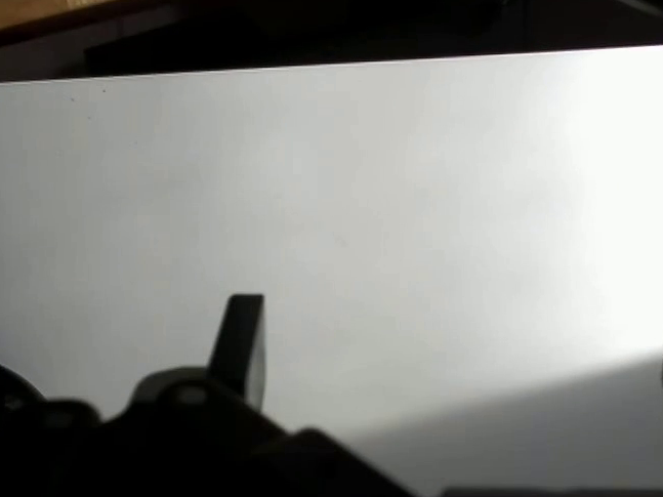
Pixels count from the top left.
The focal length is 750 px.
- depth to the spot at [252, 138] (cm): 44.8
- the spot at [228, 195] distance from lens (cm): 45.4
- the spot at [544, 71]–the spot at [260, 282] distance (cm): 21.0
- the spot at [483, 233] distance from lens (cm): 45.7
